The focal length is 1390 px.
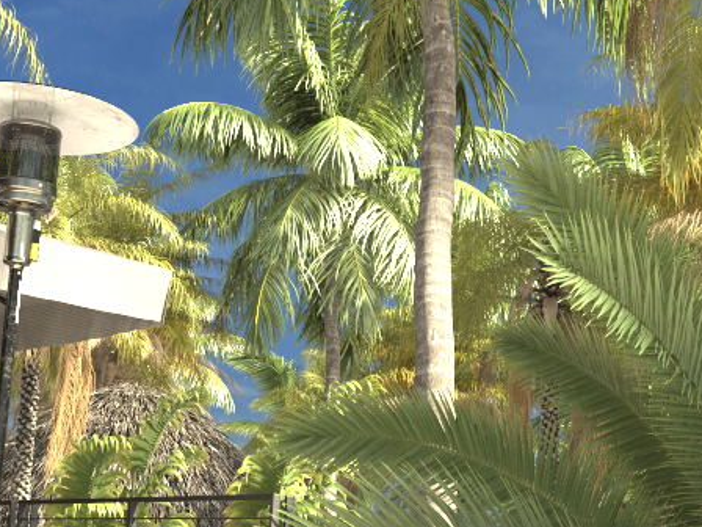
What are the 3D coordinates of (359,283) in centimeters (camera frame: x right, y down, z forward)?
(19, 46, 3193)

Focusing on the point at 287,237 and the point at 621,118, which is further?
the point at 287,237

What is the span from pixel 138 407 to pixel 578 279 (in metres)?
20.8

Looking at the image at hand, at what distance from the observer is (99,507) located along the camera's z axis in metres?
12.9

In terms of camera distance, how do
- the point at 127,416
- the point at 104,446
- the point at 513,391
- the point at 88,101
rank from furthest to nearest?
the point at 127,416 → the point at 513,391 → the point at 104,446 → the point at 88,101

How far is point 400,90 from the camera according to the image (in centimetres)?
1674

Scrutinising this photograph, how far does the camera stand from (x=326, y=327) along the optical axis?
1197 inches

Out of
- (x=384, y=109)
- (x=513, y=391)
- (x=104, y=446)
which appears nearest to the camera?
(x=104, y=446)

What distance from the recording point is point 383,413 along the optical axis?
5.94m

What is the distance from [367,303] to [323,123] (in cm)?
390

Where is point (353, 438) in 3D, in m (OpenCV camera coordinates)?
(0.01, 0.75, 5.98)

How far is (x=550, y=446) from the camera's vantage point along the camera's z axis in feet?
19.1

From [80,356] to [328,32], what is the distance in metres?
12.9

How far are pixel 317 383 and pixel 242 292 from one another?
29.0 feet

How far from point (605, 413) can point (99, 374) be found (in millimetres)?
24280

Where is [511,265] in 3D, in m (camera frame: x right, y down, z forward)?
(2.38, 0.04, 20.82)

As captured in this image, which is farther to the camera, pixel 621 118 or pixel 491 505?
pixel 621 118

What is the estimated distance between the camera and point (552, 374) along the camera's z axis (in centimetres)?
687

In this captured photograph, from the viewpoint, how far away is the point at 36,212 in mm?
4419

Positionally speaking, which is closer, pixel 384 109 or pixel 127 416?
pixel 127 416

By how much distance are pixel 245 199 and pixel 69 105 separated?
26212 millimetres

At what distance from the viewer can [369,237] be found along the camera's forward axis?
31789 mm

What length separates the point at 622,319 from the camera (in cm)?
456
